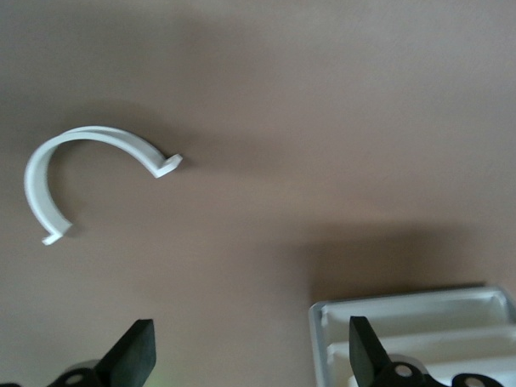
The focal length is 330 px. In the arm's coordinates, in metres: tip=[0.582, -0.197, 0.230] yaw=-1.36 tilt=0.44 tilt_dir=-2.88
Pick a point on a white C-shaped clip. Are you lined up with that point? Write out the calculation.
White C-shaped clip: at (36, 179)
Going straight down, the gripper lands at: (259, 147)
Offset right in the picture ≈ -0.249 m
Offset up in the picture ≈ -0.023 m
Picture right, in the arm's axes = (cos(yaw), sin(yaw)) = (cos(-1.36), sin(-1.36)) = (0.209, -0.978)
Picture up, in the arm's axes = (-sin(yaw), cos(yaw)) = (0.978, 0.209)
Move = offset right · picture right + offset up · picture up = -0.249 · (0.209, -0.978) + (-0.023) · (0.978, 0.209) = (-0.075, 0.239) m
Goal = tip + move = (0.582, -0.197) + (-0.075, 0.239) = (0.507, 0.042) m
Distance to move = √((-0.075)² + 0.239²) = 0.250 m
Lined up (within 0.02 m)? 0.250 ≥ 0.02, so no
